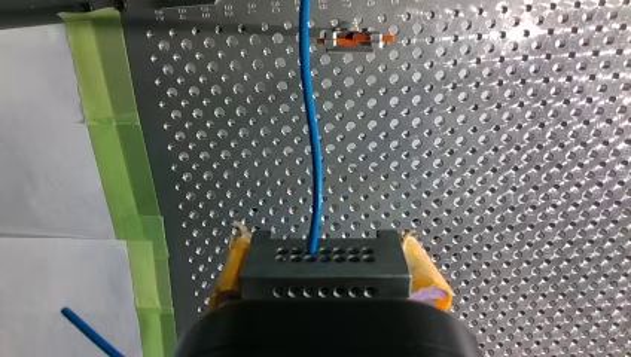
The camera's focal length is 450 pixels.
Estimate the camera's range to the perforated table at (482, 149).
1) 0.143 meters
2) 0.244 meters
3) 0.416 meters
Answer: 3)
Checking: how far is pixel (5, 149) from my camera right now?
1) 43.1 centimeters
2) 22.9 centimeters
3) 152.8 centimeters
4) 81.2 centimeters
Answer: 1)
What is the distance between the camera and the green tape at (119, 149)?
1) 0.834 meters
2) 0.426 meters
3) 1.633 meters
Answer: 2)
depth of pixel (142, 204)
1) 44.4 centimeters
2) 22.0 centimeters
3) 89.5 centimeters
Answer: 1)
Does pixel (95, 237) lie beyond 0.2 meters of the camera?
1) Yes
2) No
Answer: 1)
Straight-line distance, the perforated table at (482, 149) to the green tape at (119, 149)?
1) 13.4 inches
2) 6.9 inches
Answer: 1)
